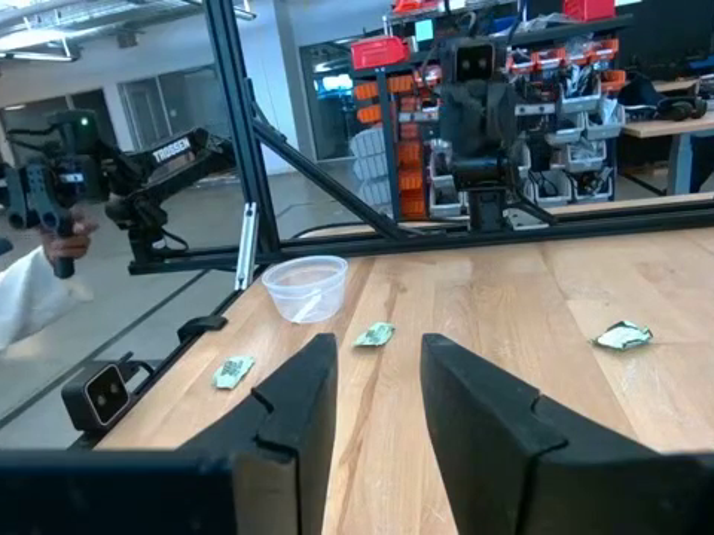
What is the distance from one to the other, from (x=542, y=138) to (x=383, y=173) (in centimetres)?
87.0

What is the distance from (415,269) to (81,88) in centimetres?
548.1

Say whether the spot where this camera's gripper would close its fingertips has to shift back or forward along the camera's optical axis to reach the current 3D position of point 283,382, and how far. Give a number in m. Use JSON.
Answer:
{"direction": "back", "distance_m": 0.031}

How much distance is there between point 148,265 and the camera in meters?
0.858

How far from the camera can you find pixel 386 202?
2.732m

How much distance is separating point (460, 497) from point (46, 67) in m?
6.109

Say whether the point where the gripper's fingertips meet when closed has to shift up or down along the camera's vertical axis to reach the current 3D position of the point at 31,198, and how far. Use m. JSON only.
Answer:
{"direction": "up", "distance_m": 0.104}

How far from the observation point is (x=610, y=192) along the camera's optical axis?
2133mm

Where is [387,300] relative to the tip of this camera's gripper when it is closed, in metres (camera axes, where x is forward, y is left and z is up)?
(0.492, -0.032, -0.022)

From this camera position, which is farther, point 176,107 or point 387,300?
point 176,107

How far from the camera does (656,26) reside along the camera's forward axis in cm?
348.0

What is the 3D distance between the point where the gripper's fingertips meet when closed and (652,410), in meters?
0.330

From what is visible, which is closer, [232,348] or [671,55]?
[232,348]

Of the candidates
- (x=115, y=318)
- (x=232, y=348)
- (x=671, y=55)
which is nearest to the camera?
(x=232, y=348)

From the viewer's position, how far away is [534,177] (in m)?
2.269

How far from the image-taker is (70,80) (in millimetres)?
4858

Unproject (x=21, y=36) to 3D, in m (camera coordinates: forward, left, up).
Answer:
(4.705, 3.426, 2.363)

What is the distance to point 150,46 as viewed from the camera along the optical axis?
4834 millimetres

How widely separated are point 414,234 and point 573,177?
1693 millimetres

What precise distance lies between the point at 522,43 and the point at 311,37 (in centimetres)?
327.2

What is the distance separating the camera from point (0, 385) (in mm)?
2361

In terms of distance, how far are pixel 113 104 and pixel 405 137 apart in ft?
12.637

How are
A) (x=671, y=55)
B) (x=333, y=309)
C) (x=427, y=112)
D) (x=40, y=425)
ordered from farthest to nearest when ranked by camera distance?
1. (x=671, y=55)
2. (x=427, y=112)
3. (x=40, y=425)
4. (x=333, y=309)

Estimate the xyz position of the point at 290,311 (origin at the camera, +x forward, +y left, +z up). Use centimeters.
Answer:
(56.7, 7.9, -5.2)

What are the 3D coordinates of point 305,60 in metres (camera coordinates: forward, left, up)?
(4.859, 0.525, 2.100)

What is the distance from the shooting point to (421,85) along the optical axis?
235.5cm

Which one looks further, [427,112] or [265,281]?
[427,112]
